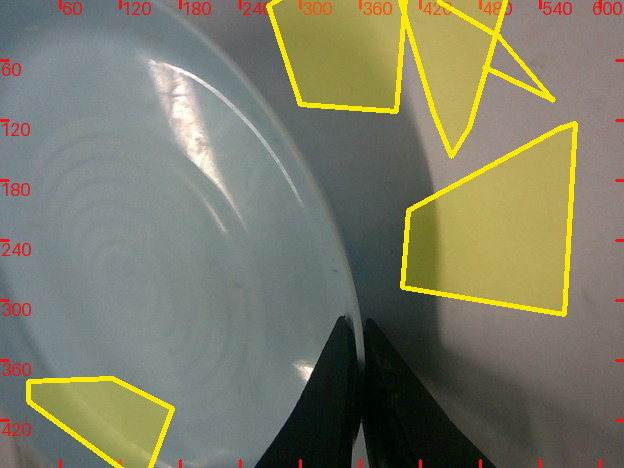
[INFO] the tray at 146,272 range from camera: 124 millimeters
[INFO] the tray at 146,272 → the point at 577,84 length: 120 millimeters
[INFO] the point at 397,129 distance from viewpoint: 85 millimeters
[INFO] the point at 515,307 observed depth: 80 millimeters
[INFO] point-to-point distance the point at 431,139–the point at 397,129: 8 millimeters
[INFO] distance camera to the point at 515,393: 83 millimeters
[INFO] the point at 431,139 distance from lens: 82 millimeters
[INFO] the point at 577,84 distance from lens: 67 millimeters
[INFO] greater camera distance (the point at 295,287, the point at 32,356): The point at 32,356
